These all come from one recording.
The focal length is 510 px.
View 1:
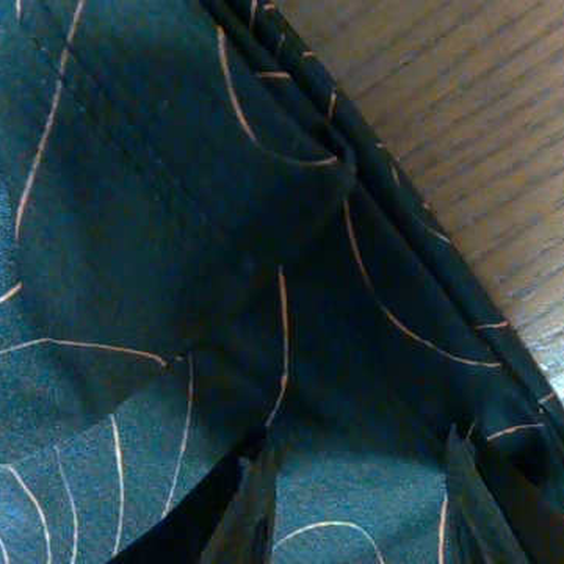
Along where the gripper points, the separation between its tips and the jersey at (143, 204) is 0.013 m.
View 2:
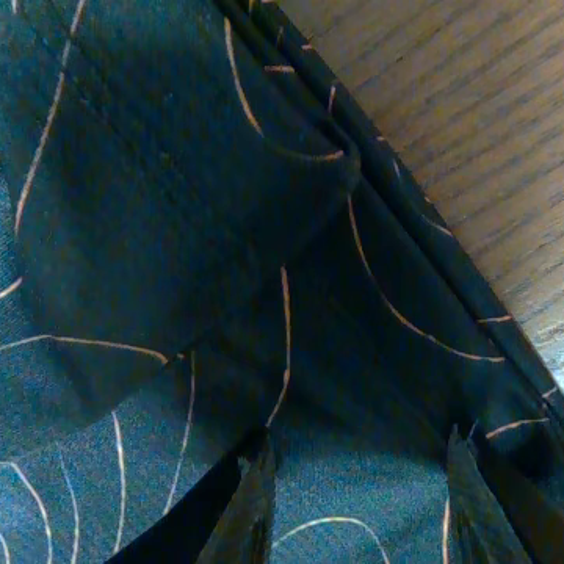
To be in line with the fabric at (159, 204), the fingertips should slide 0.034 m left.
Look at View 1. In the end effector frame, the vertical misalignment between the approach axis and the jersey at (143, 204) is 0.046 m up.
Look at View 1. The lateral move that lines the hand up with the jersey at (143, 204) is 0.037 m left.
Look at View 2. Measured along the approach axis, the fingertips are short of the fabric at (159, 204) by 0.013 m.
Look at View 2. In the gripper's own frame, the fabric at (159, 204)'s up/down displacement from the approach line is 0.046 m up.
